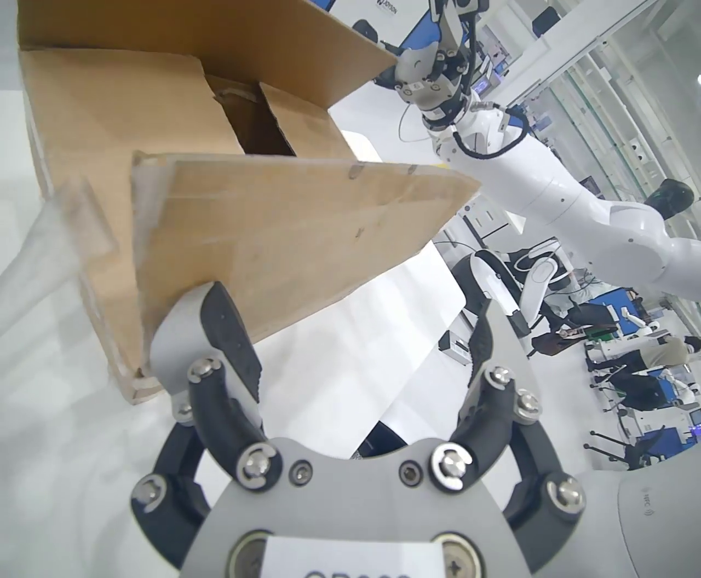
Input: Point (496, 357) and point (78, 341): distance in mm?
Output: Approx. 334 millimetres
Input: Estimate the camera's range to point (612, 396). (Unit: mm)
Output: Approx. 3993 millimetres
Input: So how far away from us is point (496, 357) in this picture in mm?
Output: Approx. 92 millimetres
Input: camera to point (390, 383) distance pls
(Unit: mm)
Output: Approx. 450 millimetres
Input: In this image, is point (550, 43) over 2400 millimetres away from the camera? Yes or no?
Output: Yes
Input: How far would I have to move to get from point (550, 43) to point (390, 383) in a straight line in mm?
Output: Approx. 6280 millimetres
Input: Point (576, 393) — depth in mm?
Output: Approx. 3174 millimetres
